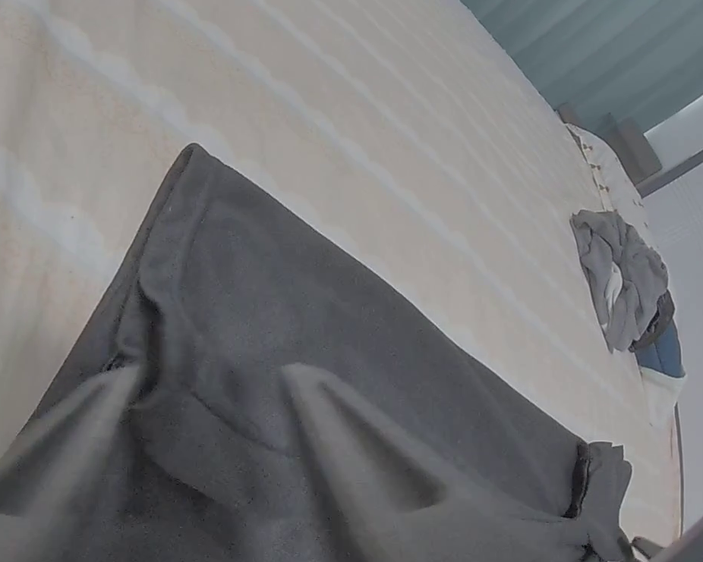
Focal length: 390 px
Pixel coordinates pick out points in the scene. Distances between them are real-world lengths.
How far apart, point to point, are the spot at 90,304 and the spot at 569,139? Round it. Around 58 inches, point to point.
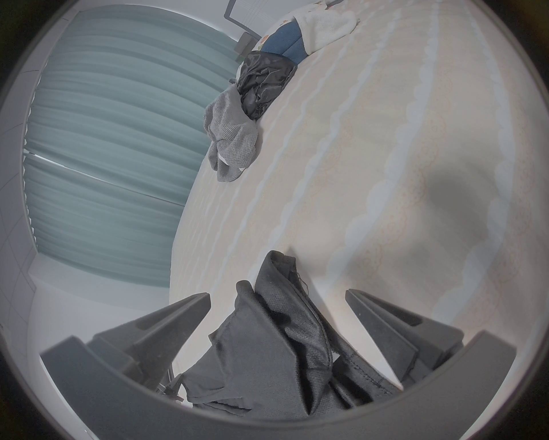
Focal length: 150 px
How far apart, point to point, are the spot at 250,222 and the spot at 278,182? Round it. Around 3 inches, point to point.
